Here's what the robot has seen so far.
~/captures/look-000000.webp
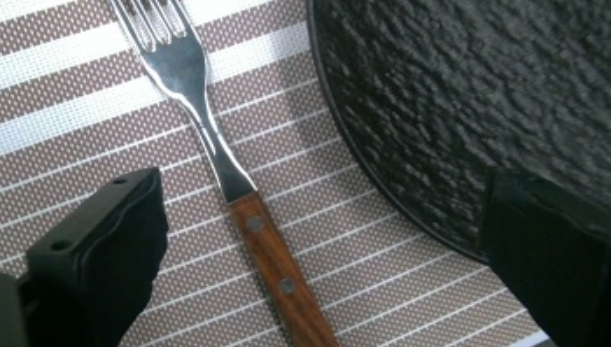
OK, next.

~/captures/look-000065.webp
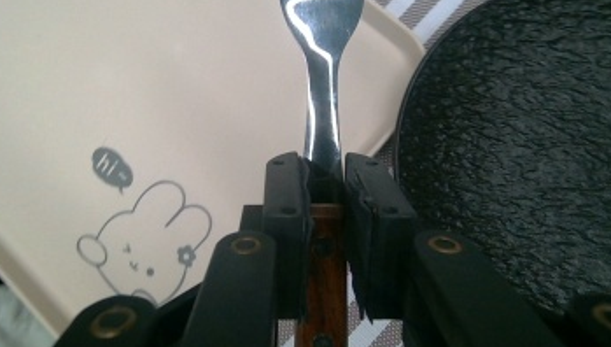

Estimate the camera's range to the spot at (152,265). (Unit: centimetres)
22.4
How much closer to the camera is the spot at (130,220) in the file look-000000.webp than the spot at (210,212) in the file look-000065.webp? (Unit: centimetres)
15.3
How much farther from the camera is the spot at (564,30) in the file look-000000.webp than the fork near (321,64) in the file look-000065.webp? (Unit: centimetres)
6.7
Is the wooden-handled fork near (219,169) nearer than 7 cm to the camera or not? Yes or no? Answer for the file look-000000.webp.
no
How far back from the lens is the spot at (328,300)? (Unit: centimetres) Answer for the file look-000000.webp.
16.4
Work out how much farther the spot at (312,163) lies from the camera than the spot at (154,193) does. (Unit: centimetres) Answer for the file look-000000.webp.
7.2
